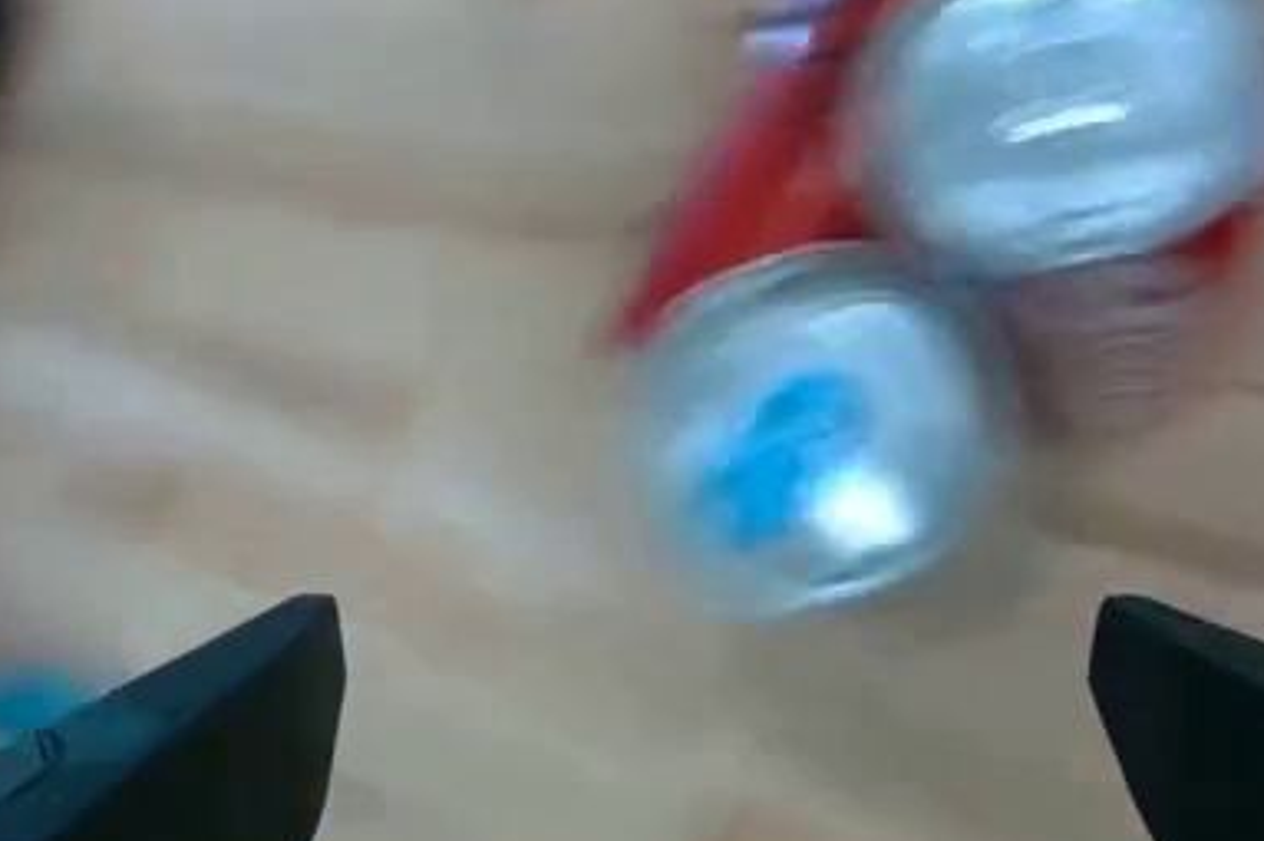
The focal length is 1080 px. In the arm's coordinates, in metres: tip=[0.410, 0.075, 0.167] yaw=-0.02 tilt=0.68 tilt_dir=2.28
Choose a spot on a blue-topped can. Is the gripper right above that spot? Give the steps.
Blue-topped can: at (820, 479)
Going straight down, the gripper lands at: (1035, 636)
Gap right in the picture ≈ -0.007 m
Gap up in the picture ≈ 0.023 m
Picture right, in the arm's axes = (cos(yaw), sin(yaw)) = (cos(-0.02), sin(-0.02)) = (1.000, -0.020)
Picture up, in the arm's axes = (-sin(yaw), cos(yaw)) = (0.020, 1.000)
Move = gap right × picture right + gap up × picture up = -0.007 × (1.000, -0.020) + 0.023 × (0.020, 1.000) = (-0.007, 0.023) m
New position = tip + move = (0.410, 0.075) + (-0.007, 0.023) = (0.403, 0.098) m
Length of the move = √((-0.007)² + 0.023²) = 0.024 m
Lined up (within 0.02 m)? 0.024 ≥ 0.02, so no
